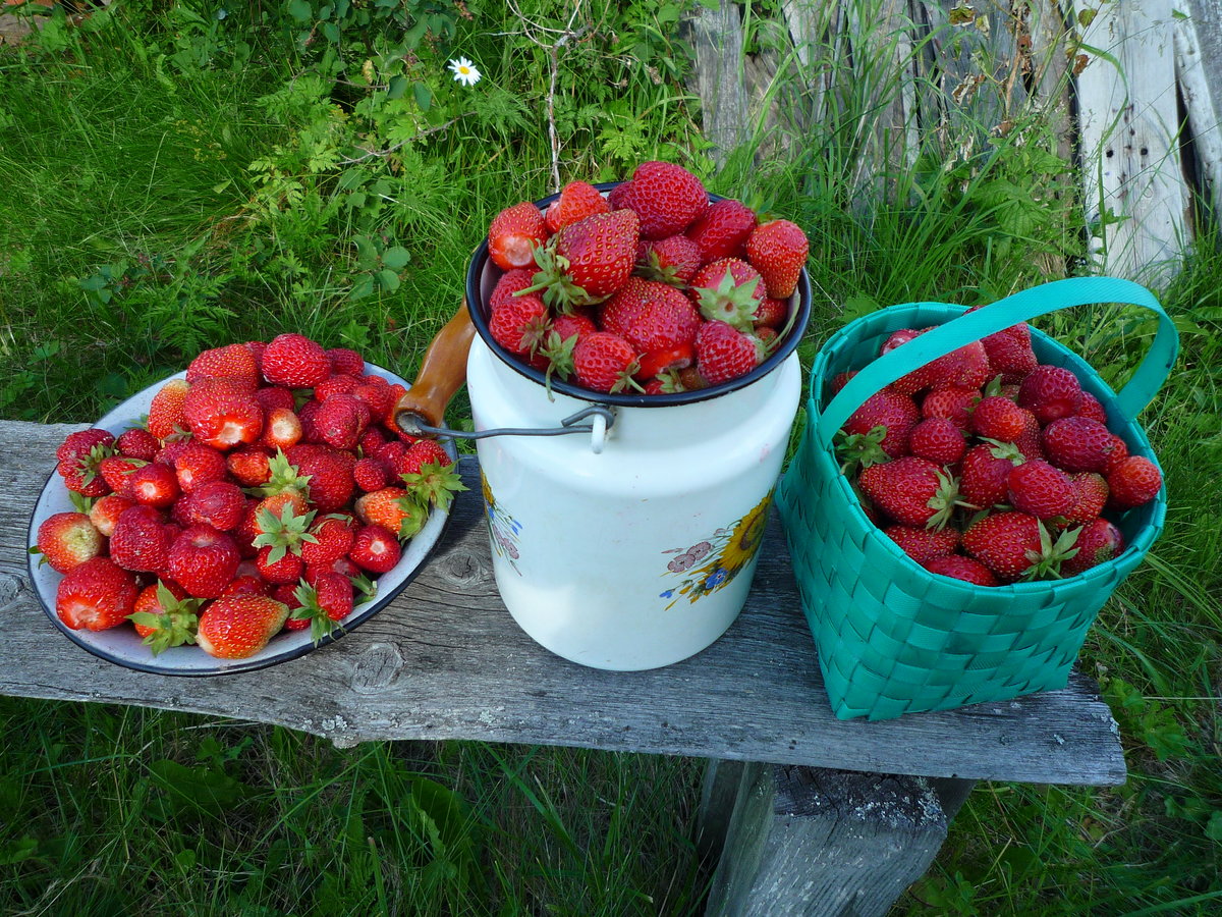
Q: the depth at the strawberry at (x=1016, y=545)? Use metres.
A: 0.50
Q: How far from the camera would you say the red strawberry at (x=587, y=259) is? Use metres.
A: 0.44
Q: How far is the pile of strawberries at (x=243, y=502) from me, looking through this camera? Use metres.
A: 0.55
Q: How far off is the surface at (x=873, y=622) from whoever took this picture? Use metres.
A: 0.51
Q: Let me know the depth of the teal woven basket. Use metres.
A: 0.49
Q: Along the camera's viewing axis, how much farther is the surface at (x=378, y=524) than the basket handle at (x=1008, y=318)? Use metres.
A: 0.11
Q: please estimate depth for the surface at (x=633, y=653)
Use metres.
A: 0.56
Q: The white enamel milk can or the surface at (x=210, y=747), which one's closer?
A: white enamel milk can
